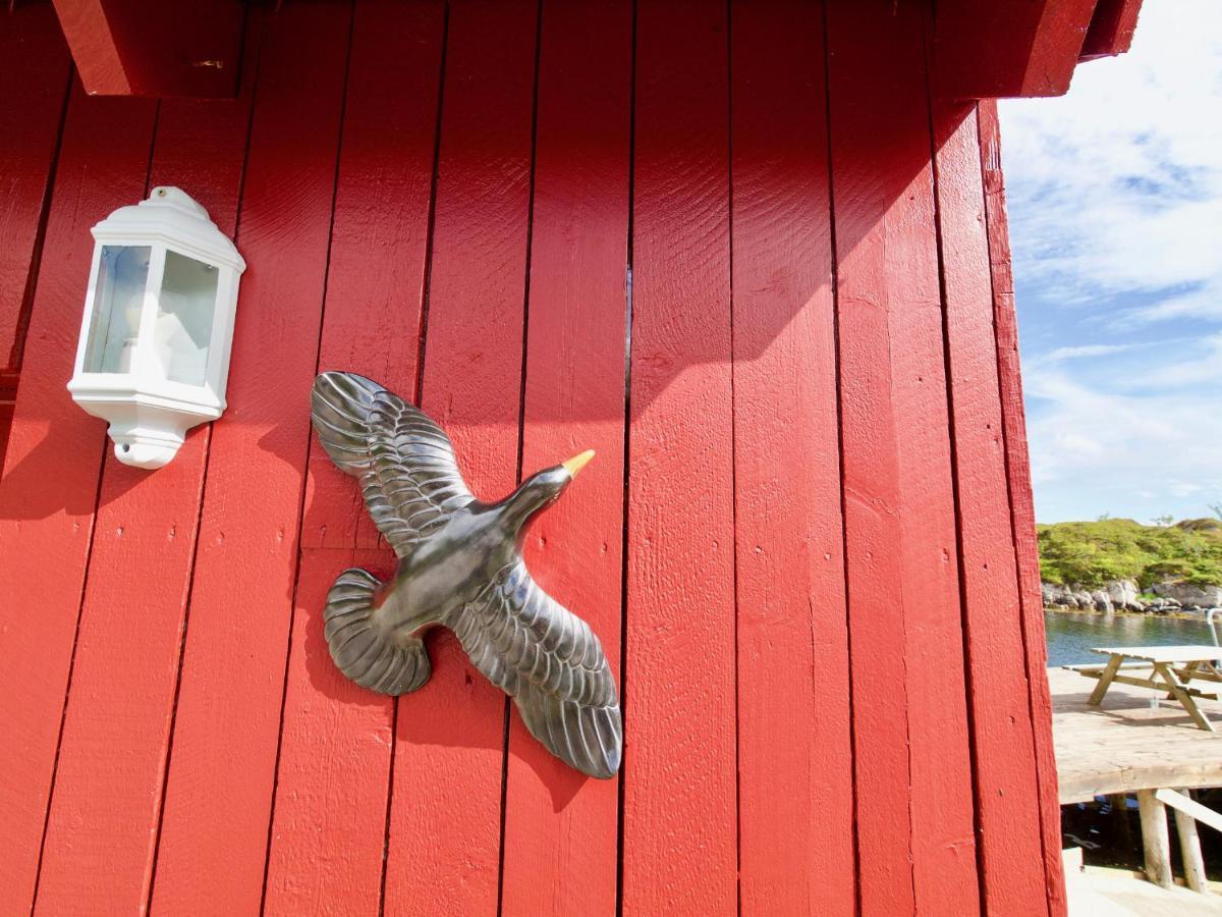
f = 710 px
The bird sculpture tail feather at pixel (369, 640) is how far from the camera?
84.5cm
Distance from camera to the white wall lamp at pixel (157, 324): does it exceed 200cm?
No
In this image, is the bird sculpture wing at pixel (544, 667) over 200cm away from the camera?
No
